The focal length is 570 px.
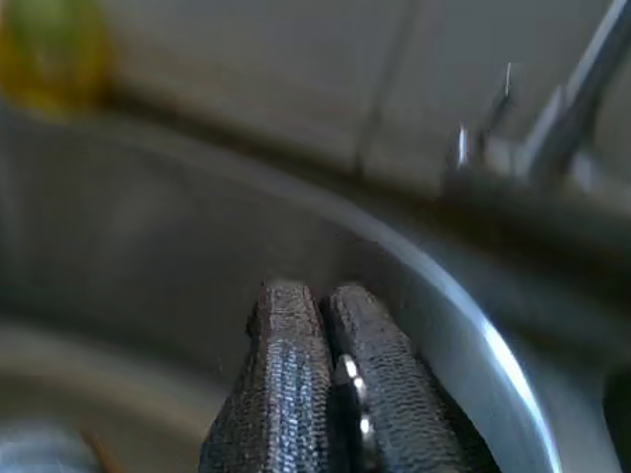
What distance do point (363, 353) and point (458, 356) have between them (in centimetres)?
22.3

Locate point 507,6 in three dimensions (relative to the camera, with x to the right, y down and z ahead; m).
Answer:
(0.107, -0.129, 0.331)

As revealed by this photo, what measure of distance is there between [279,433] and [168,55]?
0.367 metres

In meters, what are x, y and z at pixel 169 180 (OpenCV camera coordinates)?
(-0.093, -0.036, 0.357)

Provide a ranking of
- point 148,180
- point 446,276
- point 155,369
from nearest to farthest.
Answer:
point 446,276 → point 148,180 → point 155,369

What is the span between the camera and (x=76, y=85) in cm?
34.9

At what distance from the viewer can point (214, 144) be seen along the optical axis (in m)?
0.370

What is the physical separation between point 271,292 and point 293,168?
289mm

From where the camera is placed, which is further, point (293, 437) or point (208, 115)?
point (208, 115)

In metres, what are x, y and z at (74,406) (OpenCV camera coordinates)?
(-0.176, 0.125, 0.397)

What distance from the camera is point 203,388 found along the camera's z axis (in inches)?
16.32

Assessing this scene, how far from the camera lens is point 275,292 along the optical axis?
0.089 m

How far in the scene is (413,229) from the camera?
0.351 meters

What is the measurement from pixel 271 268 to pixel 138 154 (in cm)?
11.1

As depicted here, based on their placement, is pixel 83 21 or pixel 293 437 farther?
pixel 83 21

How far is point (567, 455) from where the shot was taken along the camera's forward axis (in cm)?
22.6

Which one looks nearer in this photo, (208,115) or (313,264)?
(313,264)

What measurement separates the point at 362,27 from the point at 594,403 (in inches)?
9.51

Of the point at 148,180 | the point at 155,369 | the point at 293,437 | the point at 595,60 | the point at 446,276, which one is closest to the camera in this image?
the point at 293,437

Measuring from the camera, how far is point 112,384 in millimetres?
412

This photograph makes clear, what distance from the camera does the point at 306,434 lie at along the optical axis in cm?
6.1

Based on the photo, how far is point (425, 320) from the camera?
0.304 metres

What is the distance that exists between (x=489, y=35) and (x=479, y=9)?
0.053 feet
